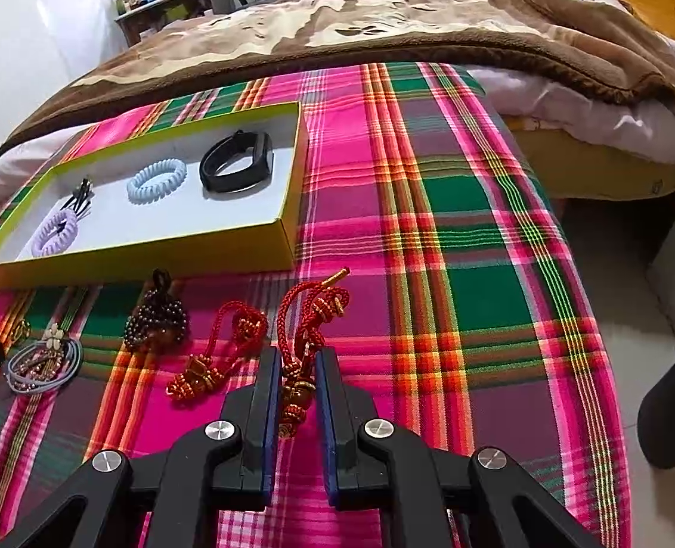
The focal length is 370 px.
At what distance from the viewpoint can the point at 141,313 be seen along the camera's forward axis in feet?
0.534

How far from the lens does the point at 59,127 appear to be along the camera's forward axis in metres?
0.579

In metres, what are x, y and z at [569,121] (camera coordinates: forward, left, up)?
(0.490, -0.400, 0.249)

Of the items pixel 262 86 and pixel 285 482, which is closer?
pixel 285 482

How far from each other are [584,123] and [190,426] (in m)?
0.671

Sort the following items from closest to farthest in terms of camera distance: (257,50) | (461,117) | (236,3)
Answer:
(461,117), (257,50), (236,3)

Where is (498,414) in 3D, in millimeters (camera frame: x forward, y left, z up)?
(130, -66, -56)

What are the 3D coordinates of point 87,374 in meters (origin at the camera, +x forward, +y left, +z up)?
(0.163, 0.136, -0.057)

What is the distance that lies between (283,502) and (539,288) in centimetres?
15.1

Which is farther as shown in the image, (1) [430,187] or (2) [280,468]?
(1) [430,187]

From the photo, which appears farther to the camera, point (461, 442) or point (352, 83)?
point (352, 83)

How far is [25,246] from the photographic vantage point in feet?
0.842

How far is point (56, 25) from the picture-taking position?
4.000 ft

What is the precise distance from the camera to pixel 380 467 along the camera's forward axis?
0.071 meters

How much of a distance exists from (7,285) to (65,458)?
17.9 centimetres

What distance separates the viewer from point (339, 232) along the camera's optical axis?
20.9cm

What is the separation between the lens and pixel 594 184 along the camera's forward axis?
568 mm

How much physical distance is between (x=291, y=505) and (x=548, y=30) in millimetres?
1121

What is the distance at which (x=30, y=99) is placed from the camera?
46.23 inches

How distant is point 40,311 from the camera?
199 mm

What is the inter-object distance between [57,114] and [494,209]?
0.862 meters

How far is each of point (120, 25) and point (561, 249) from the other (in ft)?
9.227

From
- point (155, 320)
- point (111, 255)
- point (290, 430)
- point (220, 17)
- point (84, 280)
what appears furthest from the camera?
point (220, 17)
